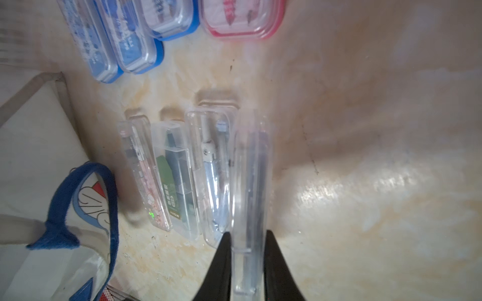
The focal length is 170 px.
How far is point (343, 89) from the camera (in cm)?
9.3
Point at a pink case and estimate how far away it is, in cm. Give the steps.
Location: (231, 19)
Opposite edges: (200, 19), (282, 19)
Span in pixels = 282 - 200 = 82 px
Actual span ≈ 5.2 cm
Distance from the camera = focal length · actual span / span in pixels = 170 · 5.2 / 82 = 10.8 cm
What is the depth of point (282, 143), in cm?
11.9
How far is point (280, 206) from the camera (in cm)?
13.9
